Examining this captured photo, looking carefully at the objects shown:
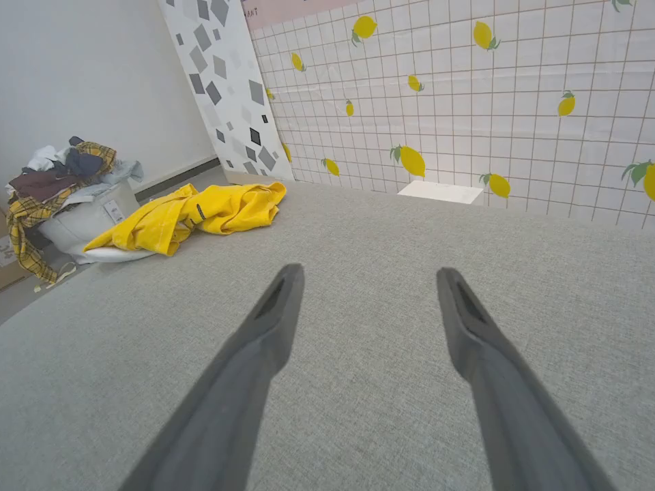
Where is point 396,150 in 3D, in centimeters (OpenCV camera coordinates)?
(20.6, -28.0, 97.2)

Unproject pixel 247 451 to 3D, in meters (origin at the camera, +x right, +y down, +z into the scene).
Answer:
(-0.017, 0.044, 0.073)

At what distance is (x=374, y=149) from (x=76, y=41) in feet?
4.738

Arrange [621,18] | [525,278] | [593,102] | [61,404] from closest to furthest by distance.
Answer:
[525,278]
[61,404]
[621,18]
[593,102]

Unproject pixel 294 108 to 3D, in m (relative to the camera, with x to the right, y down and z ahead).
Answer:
(-0.110, -0.471, 1.164)

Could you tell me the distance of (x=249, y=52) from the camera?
1151 mm

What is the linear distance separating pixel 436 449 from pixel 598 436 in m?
0.082

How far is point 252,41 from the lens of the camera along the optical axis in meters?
1.122

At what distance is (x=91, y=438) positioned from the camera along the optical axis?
0.251m

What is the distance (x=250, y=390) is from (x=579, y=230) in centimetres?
34.0

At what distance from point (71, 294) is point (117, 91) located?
1.602 metres

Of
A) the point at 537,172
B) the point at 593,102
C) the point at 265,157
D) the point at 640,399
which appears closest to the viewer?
the point at 640,399

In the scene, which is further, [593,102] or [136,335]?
[593,102]

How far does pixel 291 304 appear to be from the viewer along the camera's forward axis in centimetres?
10.2

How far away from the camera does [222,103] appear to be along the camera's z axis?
141.4 centimetres

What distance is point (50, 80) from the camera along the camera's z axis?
4.867 feet

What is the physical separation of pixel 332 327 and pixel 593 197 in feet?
2.420

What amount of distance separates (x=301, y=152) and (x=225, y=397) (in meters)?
1.249

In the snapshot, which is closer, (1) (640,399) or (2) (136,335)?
(1) (640,399)

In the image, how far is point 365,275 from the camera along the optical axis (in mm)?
307

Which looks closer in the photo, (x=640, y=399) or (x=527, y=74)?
(x=640, y=399)

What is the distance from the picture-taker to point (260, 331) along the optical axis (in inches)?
3.56

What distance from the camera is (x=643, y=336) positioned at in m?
0.194
